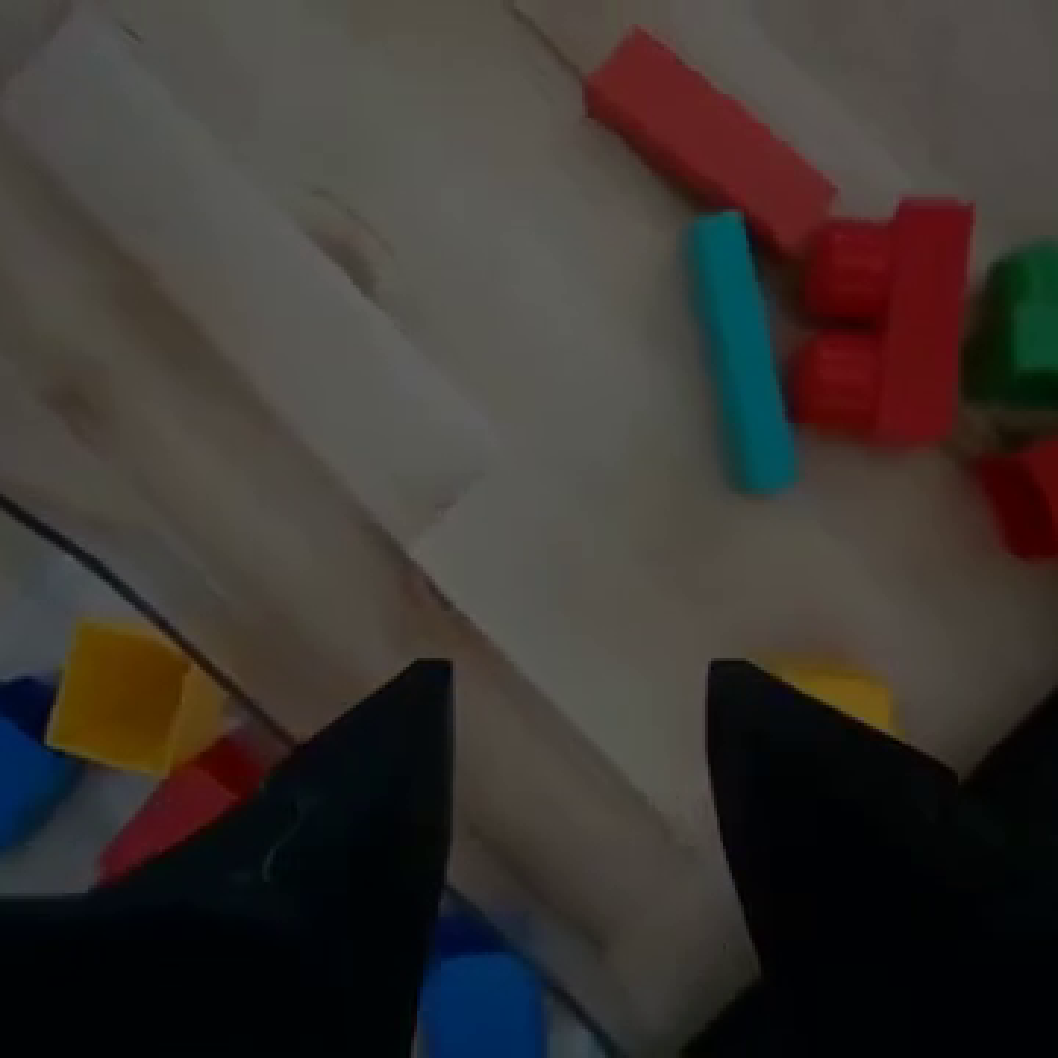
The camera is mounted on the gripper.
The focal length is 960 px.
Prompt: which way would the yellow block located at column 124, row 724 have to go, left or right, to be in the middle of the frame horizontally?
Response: right

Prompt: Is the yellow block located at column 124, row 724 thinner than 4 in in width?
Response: Yes

